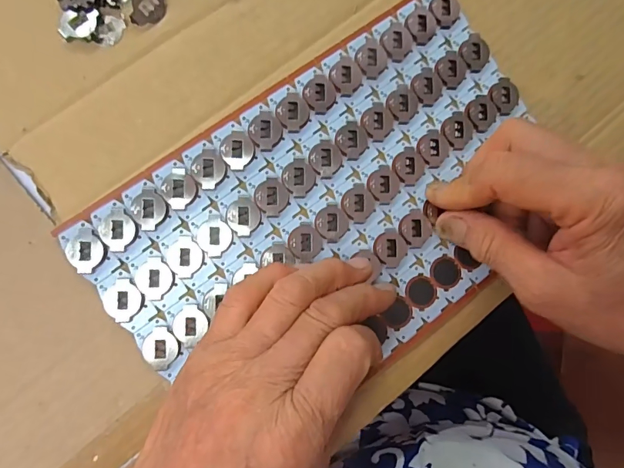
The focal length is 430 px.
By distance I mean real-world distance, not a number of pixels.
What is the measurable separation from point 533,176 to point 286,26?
6.06 inches

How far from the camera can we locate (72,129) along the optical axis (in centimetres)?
22.9

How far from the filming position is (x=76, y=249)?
216mm

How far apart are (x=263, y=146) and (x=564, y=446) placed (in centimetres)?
34.9

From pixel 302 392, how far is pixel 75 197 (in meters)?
0.15

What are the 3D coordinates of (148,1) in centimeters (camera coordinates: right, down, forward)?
(-8.5, -11.9, 23.7)

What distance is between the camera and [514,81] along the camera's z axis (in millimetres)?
261

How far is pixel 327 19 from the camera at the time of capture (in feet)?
0.82

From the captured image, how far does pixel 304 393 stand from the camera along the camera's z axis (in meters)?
0.17

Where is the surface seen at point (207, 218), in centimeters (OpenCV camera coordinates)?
(-5.4, -0.7, 22.7)

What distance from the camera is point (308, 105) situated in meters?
0.24

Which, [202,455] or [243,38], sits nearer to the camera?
[202,455]

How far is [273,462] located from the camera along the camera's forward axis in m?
0.15

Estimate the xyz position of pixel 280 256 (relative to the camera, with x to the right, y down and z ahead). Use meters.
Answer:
(-0.017, 0.012, 0.228)

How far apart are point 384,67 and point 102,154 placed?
157 mm

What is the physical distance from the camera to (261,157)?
23.3 centimetres

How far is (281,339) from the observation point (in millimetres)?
184

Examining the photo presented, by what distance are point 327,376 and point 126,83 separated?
0.18 m

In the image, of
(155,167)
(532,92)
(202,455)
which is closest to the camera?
(202,455)

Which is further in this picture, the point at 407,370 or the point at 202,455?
the point at 407,370

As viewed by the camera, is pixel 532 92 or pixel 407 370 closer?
pixel 407 370

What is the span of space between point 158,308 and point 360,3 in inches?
7.89

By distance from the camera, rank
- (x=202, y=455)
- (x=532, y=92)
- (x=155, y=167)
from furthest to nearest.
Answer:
(x=532, y=92) > (x=155, y=167) > (x=202, y=455)
